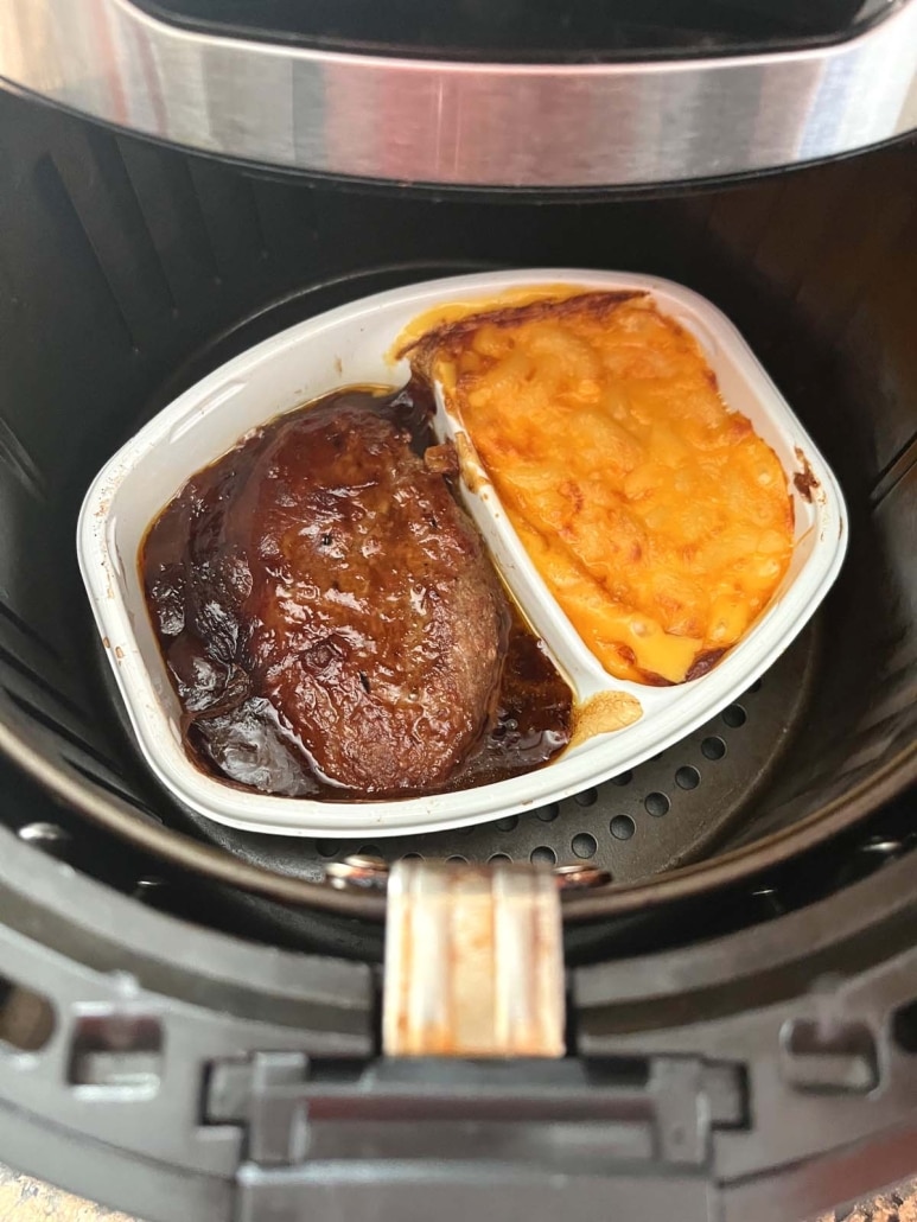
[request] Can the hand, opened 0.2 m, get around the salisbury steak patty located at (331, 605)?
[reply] Yep
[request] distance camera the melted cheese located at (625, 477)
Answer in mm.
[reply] 304 mm
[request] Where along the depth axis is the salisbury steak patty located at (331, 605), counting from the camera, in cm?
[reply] 29.1 cm
